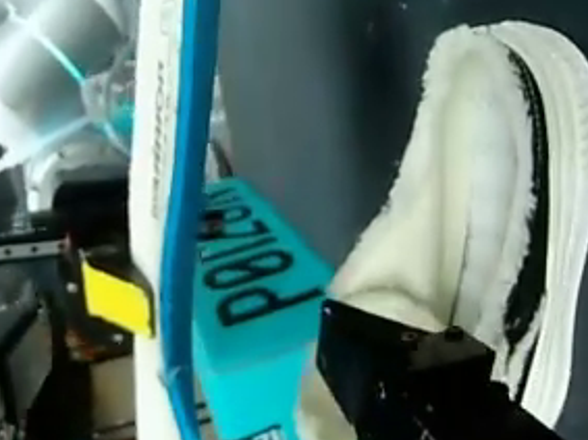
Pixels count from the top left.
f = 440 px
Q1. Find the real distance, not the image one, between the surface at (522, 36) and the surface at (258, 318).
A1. 0.335 m.

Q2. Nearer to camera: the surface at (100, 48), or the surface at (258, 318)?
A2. The surface at (100, 48).

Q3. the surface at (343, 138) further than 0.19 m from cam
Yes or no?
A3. Yes.

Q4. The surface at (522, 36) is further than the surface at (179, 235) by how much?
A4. 0.022 m.

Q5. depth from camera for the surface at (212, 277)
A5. 0.475 m.

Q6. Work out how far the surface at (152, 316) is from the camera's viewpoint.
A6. 0.151 m.

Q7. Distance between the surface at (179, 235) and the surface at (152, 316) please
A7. 0.046 m.

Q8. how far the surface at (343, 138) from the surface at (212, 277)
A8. 0.217 m.

